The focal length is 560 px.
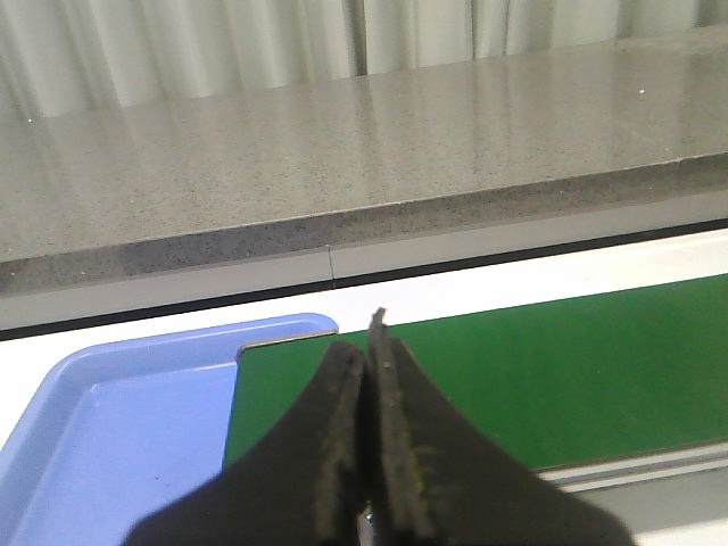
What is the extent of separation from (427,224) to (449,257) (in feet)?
0.169

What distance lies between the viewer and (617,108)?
2.496 feet

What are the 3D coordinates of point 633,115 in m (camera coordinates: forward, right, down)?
(0.725, 0.343, -0.173)

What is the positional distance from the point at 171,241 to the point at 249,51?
0.648 metres

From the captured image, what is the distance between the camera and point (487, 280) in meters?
0.597

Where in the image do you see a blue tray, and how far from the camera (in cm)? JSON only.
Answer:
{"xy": [126, 432], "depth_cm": 45.8}

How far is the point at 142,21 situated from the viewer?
1.058 m

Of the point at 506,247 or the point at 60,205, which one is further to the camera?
the point at 60,205

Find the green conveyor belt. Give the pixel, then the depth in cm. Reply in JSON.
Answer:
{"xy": [569, 364], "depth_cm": 37.6}

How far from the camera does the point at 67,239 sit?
58.7cm

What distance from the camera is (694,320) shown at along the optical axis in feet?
1.325

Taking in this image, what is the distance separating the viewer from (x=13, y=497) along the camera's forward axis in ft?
1.296

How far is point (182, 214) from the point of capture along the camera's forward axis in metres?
0.611

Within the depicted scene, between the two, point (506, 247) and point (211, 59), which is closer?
point (506, 247)

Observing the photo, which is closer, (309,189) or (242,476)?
(242,476)

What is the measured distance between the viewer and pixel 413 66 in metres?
1.140

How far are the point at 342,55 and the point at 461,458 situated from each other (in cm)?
112.0

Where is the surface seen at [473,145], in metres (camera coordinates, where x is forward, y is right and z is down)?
(0.701, 0.136, -0.131)

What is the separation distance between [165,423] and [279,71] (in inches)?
32.07
